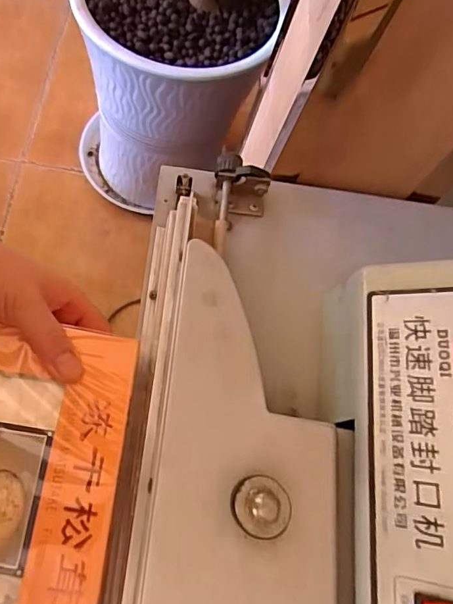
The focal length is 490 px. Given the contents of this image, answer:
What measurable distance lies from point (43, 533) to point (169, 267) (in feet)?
0.600

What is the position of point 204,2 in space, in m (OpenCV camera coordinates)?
(-0.039, -0.491, 0.767)

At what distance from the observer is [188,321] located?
1.036ft

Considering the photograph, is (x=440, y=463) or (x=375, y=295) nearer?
(x=440, y=463)

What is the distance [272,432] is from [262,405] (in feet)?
0.052

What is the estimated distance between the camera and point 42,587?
0.256 meters

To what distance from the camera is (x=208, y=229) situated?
0.377m

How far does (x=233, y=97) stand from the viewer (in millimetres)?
776

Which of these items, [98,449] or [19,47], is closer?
[98,449]

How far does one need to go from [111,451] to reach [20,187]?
0.973 metres

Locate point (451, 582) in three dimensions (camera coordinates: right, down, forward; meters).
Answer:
(0.102, 0.131, 0.265)

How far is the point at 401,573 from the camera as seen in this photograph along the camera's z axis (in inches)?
10.74

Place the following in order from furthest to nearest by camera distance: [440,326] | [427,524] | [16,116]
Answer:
[16,116] > [440,326] > [427,524]

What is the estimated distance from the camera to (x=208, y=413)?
0.294 meters

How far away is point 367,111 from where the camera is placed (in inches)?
14.16

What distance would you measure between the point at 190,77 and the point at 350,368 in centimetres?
57.2

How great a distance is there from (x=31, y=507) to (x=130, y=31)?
0.729 m

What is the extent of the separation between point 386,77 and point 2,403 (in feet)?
1.055

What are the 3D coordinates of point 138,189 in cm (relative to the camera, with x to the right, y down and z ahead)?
(-20.6, -25.9, 108.0)

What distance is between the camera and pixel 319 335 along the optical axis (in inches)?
14.26

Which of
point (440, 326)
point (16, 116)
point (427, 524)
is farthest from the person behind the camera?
point (16, 116)

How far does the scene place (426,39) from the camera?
0.985 ft

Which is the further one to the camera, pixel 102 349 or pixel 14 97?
pixel 14 97
